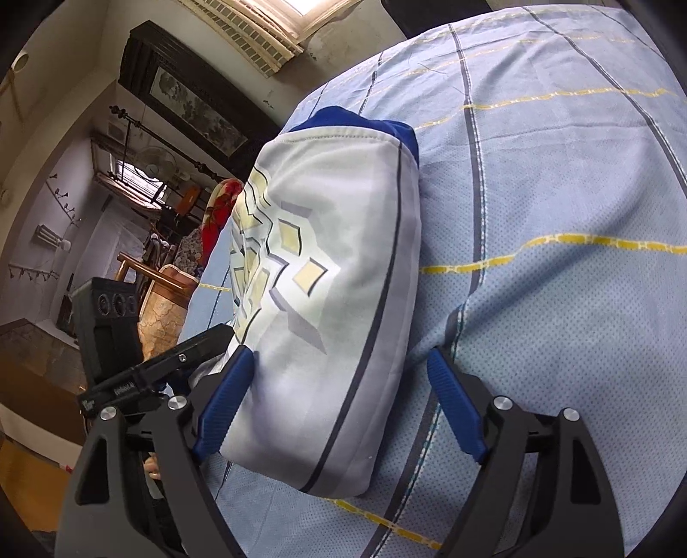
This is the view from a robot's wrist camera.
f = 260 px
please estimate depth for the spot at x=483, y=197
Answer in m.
0.139 m
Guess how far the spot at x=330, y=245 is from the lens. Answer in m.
0.117 m
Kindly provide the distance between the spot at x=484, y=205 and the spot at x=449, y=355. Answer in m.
0.092 m
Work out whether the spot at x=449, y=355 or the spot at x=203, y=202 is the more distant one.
the spot at x=203, y=202
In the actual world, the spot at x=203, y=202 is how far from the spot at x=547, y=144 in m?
2.932 m
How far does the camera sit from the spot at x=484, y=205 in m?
0.136 m
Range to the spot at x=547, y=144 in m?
0.115 m
